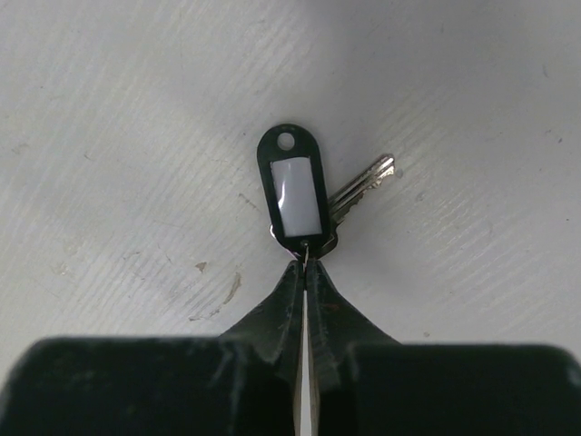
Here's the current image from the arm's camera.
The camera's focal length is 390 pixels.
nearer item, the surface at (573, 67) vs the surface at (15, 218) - The surface at (573, 67).
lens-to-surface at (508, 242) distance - 14.4 cm.
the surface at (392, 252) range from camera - 15.0 cm.
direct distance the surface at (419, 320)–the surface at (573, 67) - 10.6 cm.
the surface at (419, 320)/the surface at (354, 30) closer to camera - The surface at (354, 30).
